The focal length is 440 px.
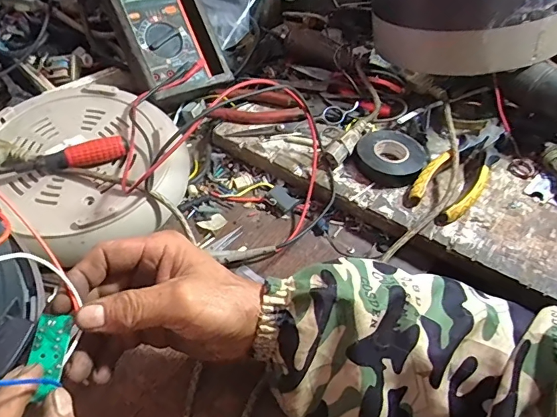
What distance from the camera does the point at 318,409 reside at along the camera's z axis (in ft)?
1.049

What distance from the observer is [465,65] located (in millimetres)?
485

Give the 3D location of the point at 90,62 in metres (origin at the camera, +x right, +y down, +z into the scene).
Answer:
(-0.247, -0.192, 0.576)

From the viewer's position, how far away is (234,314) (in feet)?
0.934

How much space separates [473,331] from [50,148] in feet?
1.419

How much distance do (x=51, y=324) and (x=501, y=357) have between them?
0.312 meters

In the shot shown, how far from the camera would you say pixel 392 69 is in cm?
56.8

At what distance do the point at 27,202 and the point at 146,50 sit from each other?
0.756ft

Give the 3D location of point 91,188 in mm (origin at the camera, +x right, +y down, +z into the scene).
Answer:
(-182, -19, 429)

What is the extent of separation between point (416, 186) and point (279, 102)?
8.25 inches

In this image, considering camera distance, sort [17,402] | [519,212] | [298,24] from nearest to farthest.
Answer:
[17,402] → [519,212] → [298,24]

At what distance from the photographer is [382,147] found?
19.68 inches

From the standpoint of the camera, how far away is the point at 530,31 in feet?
1.495

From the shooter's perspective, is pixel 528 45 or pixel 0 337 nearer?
pixel 0 337

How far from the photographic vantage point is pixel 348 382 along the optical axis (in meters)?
0.306

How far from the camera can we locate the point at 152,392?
348mm

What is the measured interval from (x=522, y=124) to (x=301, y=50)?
305 millimetres

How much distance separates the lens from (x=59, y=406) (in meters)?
0.236

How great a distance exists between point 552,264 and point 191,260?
0.336 m

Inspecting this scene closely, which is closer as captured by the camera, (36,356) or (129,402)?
(36,356)

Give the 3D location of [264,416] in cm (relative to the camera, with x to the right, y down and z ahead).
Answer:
(-1.1, 16.3, 34.4)

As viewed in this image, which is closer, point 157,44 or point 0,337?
point 0,337

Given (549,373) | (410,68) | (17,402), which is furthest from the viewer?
(410,68)
